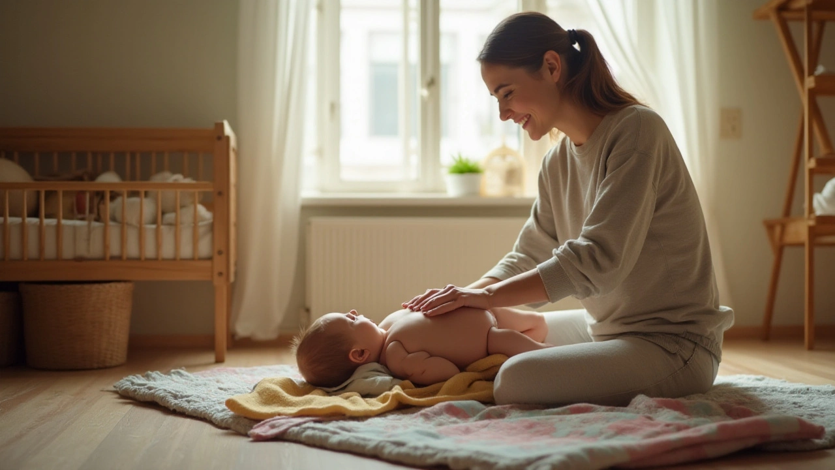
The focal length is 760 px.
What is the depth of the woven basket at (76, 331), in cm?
243.9
